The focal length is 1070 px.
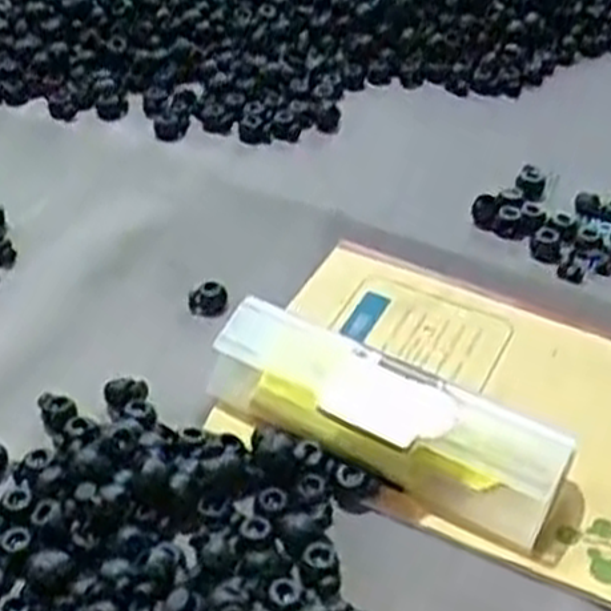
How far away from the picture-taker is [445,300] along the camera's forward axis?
53.1 cm

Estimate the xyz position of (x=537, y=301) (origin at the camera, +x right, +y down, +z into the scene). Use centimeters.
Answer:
(11.7, -0.2, 54.6)

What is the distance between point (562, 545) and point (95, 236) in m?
0.29

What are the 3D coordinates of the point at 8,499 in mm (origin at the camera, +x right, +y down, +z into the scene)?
(-119, 78, 427)

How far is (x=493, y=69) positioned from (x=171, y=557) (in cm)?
44.3

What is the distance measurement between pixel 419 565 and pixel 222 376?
0.12 m

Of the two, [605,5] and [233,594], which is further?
[605,5]

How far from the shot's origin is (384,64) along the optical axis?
0.71 metres

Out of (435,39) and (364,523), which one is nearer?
(364,523)

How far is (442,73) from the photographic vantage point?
71.1cm

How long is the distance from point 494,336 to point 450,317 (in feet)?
0.08

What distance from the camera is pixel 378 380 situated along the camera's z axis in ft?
1.47

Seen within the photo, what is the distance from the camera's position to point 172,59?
0.70 meters

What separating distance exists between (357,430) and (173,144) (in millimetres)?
264

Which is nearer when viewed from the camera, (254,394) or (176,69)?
(254,394)

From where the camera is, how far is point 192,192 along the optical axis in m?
0.57

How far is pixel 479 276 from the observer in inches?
21.77

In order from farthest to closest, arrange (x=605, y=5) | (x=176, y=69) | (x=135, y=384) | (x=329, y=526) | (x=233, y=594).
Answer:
(x=605, y=5)
(x=176, y=69)
(x=135, y=384)
(x=329, y=526)
(x=233, y=594)

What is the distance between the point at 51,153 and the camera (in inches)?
24.86

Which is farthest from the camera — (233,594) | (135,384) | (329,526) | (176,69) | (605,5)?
(605,5)

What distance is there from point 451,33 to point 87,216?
0.29 meters

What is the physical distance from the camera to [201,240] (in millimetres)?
553

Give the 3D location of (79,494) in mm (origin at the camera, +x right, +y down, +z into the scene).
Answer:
(-89, 74, 418)
